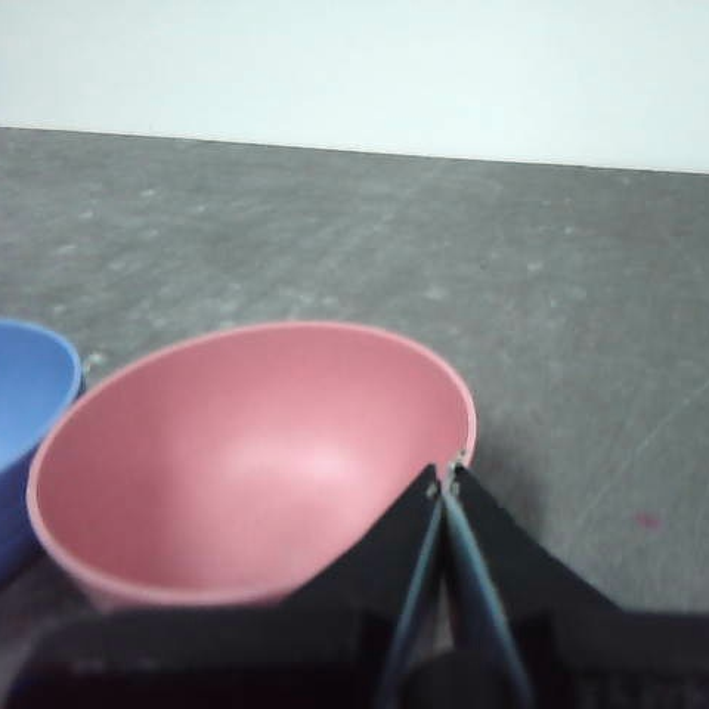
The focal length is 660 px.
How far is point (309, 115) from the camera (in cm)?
79.4
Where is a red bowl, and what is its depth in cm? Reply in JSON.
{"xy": [241, 458], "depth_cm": 28.8}
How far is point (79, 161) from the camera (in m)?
0.766
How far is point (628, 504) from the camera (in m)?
0.301
